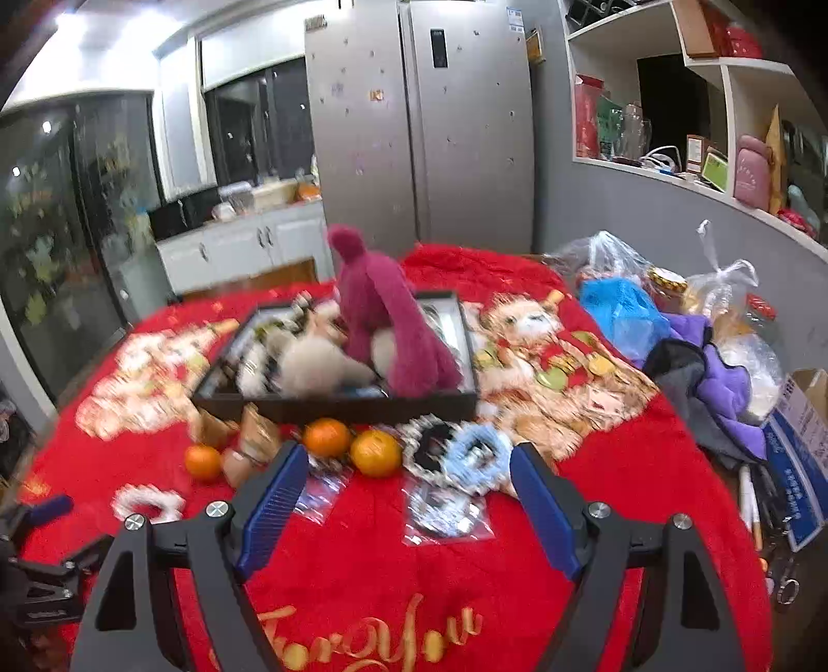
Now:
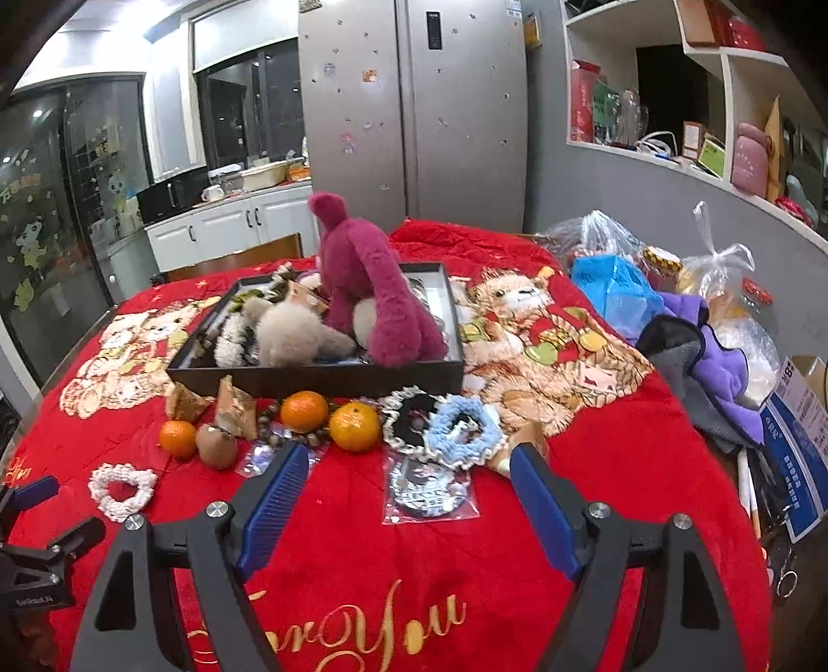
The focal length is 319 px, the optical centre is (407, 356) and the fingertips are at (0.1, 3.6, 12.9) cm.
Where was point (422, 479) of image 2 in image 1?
[440, 502]
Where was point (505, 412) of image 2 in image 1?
[517, 438]
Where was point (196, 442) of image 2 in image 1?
[222, 468]
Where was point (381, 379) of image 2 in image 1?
[399, 408]
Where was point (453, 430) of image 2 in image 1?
[468, 456]
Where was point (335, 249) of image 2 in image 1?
[353, 284]
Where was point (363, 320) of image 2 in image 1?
[382, 353]
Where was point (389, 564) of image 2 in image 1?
[409, 580]
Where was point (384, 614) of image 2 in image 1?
[405, 626]
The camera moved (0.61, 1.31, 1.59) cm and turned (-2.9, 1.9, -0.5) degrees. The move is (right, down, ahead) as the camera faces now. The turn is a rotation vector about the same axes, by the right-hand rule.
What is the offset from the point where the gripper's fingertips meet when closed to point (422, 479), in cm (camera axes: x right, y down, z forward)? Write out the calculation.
In image 1: (440, 502)
Lens distortion: small
Corrected for the turn = (440, 502) rotated by (2.9, -1.9, 0.5) degrees = (428, 483)
Parallax in x = 428 - 422 = 6 px, too small to triangulate
Depth by eye: about 21.3 cm
Right of the camera: about 1.1 cm
Down from the camera: about 8.7 cm
From the fingertips = (right, down, depth) - fingertips = (1.1, 8.7, 21.3) - (0.1, 3.6, 12.9) = (1.0, 5.1, 8.4) cm
Would the fingertips close on that exact spot? no
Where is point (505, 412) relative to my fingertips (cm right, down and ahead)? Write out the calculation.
In image 1: (517, 438)
Lens distortion: small
Corrected for the turn = (517, 438) rotated by (2.9, -1.9, 0.5) degrees = (503, 421)
Parallax in y = 421 - 412 = 9 px, too small to triangulate
Depth by eye: about 26.1 cm
Right of the camera: about 8.4 cm
Down from the camera: about 4.8 cm
From the fingertips = (right, down, depth) - fingertips = (8.4, 4.8, 26.1) - (0.1, 3.6, 12.9) = (8.3, 1.2, 13.2) cm
Would the fingertips close on that exact spot? no
